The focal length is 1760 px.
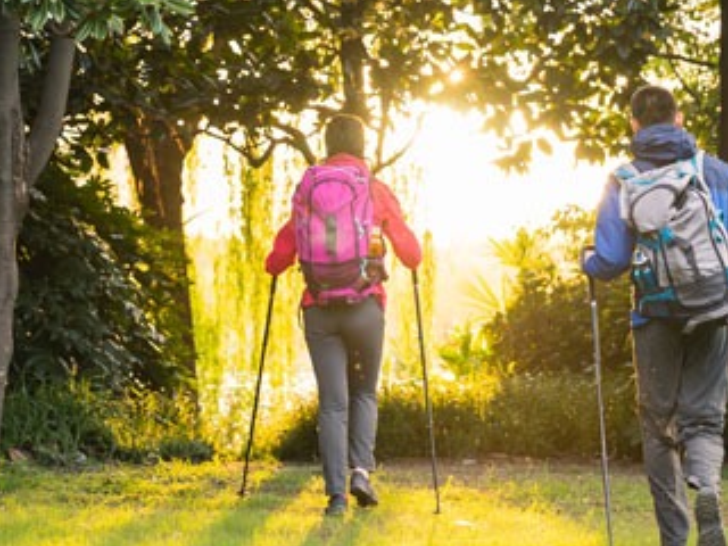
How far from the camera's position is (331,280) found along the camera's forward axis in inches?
366

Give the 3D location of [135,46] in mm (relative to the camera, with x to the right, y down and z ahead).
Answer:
(-2116, -2095, 16255)

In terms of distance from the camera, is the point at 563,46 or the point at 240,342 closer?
the point at 563,46

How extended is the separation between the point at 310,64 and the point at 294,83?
0.33 meters

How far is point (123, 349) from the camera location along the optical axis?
53.0ft

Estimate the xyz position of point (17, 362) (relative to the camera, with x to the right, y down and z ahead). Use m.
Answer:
(-2.97, 0.77, 15.16)

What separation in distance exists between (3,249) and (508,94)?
4898 mm

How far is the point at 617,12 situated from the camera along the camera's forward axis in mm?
14373

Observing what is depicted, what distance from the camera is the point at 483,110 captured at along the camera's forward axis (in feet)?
49.4

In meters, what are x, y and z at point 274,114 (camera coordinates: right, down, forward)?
(-0.83, -1.46, 16.29)

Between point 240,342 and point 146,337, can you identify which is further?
point 240,342

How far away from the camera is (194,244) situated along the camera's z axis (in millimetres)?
19813

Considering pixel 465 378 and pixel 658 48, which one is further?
pixel 465 378

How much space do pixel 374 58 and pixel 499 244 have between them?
5553 millimetres

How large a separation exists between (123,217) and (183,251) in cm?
128

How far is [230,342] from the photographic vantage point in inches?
809

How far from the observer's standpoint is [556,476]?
13.2m

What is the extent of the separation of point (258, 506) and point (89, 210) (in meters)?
7.16

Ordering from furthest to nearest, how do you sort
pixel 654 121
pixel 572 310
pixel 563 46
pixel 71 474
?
pixel 572 310
pixel 563 46
pixel 71 474
pixel 654 121

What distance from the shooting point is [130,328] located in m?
16.6

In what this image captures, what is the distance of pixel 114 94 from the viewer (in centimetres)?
1558

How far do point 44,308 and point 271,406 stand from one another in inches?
108

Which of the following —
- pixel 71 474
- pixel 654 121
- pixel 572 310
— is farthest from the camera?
pixel 572 310
